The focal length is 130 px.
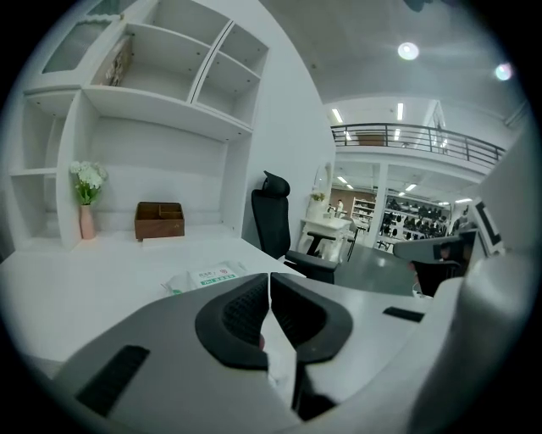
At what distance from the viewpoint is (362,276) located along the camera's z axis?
1.66m

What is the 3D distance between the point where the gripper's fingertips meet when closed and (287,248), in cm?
102.4

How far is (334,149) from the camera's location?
6.780 ft

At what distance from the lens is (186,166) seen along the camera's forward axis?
55.1 cm

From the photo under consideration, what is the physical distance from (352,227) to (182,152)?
8.878 ft

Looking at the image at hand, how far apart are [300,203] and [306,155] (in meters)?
0.55

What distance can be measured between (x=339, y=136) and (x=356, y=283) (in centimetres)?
430.2

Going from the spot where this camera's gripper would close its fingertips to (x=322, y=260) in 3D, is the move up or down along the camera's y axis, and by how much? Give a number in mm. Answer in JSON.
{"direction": "down", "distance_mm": 157}

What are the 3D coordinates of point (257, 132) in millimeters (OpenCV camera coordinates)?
(-91, -557, 781)

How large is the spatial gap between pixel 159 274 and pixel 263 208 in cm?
65.4

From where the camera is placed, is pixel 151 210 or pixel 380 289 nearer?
pixel 151 210

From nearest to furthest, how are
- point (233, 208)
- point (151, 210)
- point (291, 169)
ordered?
point (151, 210)
point (233, 208)
point (291, 169)

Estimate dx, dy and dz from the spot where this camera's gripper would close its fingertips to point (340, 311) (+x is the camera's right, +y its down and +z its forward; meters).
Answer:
(0.029, -0.002, -0.057)

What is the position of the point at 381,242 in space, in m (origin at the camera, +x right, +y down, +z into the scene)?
(3.495, 0.899, 3.230)

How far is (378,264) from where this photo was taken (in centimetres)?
208.3

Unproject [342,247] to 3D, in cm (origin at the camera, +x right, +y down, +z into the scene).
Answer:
(124.4, 58.0, 199.9)

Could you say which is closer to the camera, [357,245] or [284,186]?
[284,186]

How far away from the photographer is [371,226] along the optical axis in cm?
313.6

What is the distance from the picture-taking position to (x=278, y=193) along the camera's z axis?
967mm

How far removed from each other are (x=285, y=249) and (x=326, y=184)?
4.783 ft

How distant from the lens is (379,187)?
9.602ft

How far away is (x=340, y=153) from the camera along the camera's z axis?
3.64 m

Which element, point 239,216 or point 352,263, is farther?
point 352,263

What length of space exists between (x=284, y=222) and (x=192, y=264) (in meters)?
0.82

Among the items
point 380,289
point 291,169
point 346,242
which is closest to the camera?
point 291,169

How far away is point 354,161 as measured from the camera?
338.9 cm

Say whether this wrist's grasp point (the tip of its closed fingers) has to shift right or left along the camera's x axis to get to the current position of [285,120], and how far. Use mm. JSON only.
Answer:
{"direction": "right", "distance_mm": 125}
